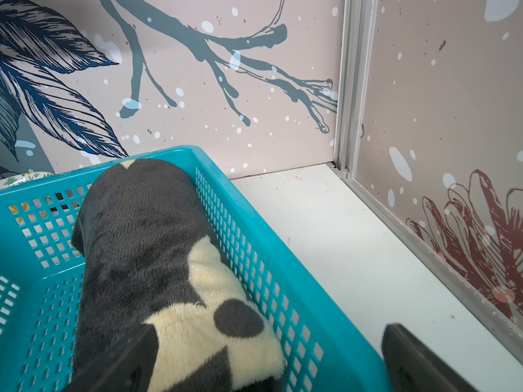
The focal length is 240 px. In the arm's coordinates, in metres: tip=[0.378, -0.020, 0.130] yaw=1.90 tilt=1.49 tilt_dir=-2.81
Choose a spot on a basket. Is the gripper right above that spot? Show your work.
Basket: at (5, 263)
Where the gripper would land: (270, 391)
Error right in the image ≈ -0.303 m
Error up in the image ≈ 0.137 m
Image right, in the arm's axes = (cos(yaw), sin(yaw)) = (cos(1.90), sin(1.90)) = (-0.323, 0.946)
Image up, in the arm's axes = (-sin(yaw), cos(yaw)) = (-0.946, -0.323)
Move = error right × image right + error up × image up = -0.303 × (-0.323, 0.946) + 0.137 × (-0.946, -0.323) = (-0.032, -0.331) m
New position = tip + move = (0.378, -0.020) + (-0.032, -0.331) = (0.346, -0.351) m
Length of the move = √((-0.032)² + (-0.331)²) = 0.333 m
Lined up (within 0.02 m)? 0.333 ≥ 0.02, so no
